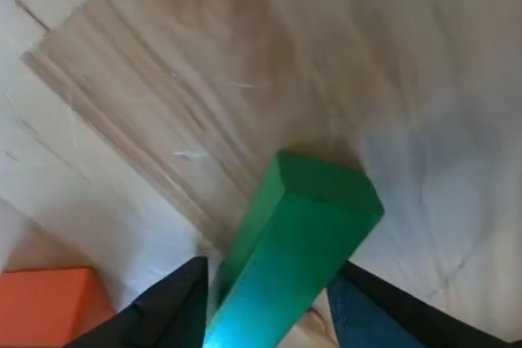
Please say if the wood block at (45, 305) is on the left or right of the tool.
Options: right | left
left
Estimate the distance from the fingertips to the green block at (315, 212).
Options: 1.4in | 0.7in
1.4in
